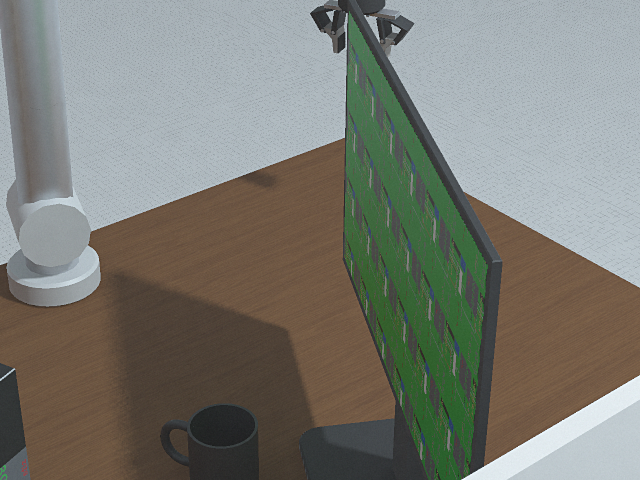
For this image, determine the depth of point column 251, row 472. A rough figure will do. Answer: Close to 5ft.
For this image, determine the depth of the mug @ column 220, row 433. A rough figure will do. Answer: Close to 5ft.
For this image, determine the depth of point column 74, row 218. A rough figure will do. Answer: Close to 5ft.
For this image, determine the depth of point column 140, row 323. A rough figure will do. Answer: Close to 5ft.
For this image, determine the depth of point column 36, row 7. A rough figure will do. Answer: Close to 5ft.
